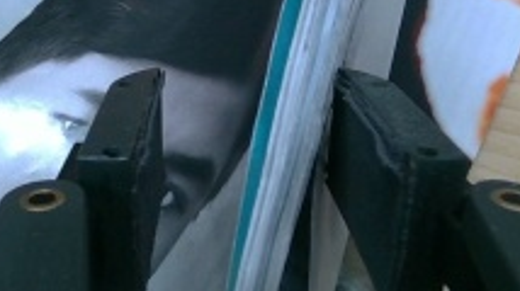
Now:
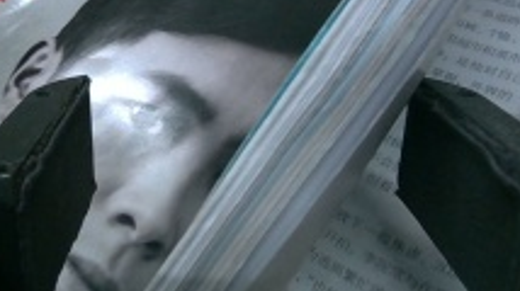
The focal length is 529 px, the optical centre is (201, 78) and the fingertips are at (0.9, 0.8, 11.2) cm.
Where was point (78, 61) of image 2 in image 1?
[13, 75]
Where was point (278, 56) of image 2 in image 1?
[202, 80]
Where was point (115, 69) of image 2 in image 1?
[49, 85]
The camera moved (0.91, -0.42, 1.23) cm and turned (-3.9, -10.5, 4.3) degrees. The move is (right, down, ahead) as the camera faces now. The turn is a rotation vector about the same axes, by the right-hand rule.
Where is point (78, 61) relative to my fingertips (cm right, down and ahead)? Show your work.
Match in image 1: (13, 75)
Lens distortion: small
With the camera's turn undone = (13, 75) rotated by (3.9, 10.5, -4.3) degrees = (115, 50)
Disparity in x = 115 - 78 = 37 px
Pixels from centre = 115 - 201 = -86 px
Depth = (focal length × move right - pixels from centre × move ahead) / disparity = (529 × 0.91 - (-86) × 1.23) / 37 = (481.39 - (-105.78)) / 37 = 587.17 / 37 = 15.9 cm
Right of the camera = (x - centre x) × depth / focal length = (78 - 201) × 15.9 / 529 = -3.7 cm
Down from the camera = (y - centre y) × depth / focal length = (61 - 78) × 15.9 / 529 = -0.5 cm
From the fingertips = (right, down, depth) - fingertips = (-3.7, -0.5, 15.9) - (0.9, 0.8, 11.2) = (-4.6, -1.3, 4.7) cm
Between the fingers? no
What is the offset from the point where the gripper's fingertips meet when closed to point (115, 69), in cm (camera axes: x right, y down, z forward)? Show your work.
Match in image 1: (49, 85)
Lens distortion: small
With the camera's turn undone = (49, 85) rotated by (3.9, 10.5, -4.3) degrees = (149, 57)
Disparity in x = 149 - 115 = 34 px
Pixels from centre = 149 - 201 = -52 px
Depth = (focal length × move right - pixels from centre × move ahead) / disparity = (529 × 0.91 - (-52) × 1.23) / 34 = (481.39 - (-63.96)) / 34 = 545.35 / 34 = 16.0 cm
Right of the camera = (x - centre x) × depth / focal length = (115 - 201) × 16.0 / 529 = -2.6 cm
Down from the camera = (y - centre y) × depth / focal length = (69 - 78) × 16.0 / 529 = -0.3 cm
From the fingertips = (right, down, depth) - fingertips = (-2.6, -0.3, 16.0) - (0.9, 0.8, 11.2) = (-3.5, -1.1, 4.8) cm
Between the fingers? no
